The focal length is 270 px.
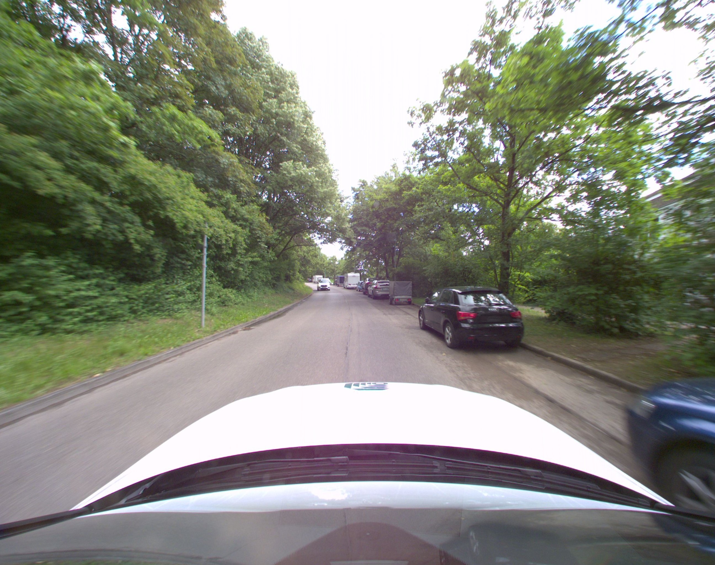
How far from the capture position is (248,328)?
923 centimetres

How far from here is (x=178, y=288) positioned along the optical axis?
8.17m

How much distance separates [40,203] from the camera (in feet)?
16.5

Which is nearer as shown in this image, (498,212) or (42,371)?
(42,371)

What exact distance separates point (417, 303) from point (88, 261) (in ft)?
48.6

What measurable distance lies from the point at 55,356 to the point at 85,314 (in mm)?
1700

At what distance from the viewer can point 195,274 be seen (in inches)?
362

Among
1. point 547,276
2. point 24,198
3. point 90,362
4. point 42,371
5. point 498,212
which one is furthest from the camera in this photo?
point 498,212

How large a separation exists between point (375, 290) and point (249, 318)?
44.5 feet

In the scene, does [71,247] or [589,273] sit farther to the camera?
[589,273]

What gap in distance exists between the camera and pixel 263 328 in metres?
9.17

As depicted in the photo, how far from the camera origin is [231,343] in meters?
6.93

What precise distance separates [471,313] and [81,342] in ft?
25.3

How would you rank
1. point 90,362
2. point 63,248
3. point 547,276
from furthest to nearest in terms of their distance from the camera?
1. point 547,276
2. point 63,248
3. point 90,362

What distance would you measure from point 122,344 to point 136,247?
10.9 ft

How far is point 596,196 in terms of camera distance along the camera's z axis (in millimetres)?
6861

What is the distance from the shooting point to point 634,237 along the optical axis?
6.12 meters

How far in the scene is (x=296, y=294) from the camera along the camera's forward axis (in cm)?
2465

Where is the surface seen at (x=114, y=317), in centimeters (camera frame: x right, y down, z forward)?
(-589, 85, 636)

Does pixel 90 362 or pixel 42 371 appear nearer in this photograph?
pixel 42 371

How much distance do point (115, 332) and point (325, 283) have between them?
3810 centimetres

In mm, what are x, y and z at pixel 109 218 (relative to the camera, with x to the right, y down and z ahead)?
(-5310, -1290, 5611)

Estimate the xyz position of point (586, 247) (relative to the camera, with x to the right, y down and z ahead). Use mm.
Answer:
(5439, -795, 6508)
